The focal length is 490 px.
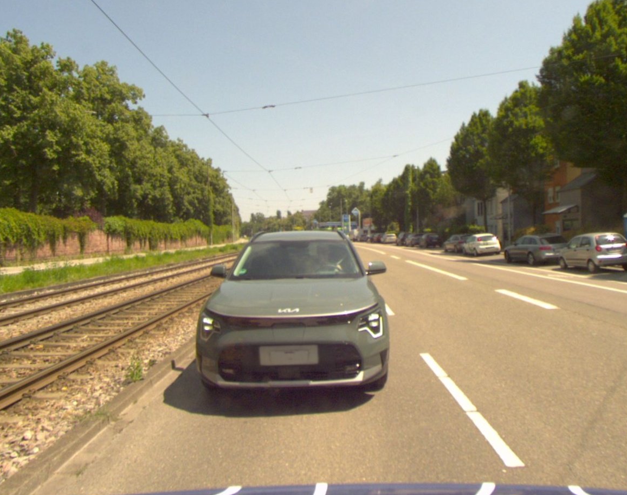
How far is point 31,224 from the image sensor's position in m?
25.2

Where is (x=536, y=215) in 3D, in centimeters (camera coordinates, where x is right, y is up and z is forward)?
(1667, 235, 3648)

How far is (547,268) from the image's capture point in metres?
22.4

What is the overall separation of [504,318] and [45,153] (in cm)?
3154

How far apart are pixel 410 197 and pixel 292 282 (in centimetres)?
6920

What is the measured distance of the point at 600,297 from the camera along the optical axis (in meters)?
12.0

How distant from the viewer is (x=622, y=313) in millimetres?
9246

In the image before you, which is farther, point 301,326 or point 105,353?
point 105,353

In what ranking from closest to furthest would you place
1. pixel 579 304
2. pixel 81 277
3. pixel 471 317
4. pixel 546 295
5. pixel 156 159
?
pixel 471 317
pixel 579 304
pixel 546 295
pixel 81 277
pixel 156 159

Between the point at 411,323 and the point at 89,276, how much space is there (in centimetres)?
1400

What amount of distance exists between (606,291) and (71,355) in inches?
504

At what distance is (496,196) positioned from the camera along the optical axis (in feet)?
163

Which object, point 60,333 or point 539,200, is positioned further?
point 539,200

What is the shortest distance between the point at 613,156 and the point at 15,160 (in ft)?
122

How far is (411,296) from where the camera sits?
1234cm

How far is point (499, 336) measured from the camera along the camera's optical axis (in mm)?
7535

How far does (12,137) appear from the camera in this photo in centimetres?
3202

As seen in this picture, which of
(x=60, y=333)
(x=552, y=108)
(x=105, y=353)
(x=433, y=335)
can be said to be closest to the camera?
(x=105, y=353)

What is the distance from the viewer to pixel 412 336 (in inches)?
303

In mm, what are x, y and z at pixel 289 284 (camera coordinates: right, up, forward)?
(-349, -547, 7300)

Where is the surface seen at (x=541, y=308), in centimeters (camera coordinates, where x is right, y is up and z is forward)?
(462, -123, 993)

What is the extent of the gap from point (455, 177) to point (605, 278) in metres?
30.2

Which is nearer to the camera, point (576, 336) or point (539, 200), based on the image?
point (576, 336)
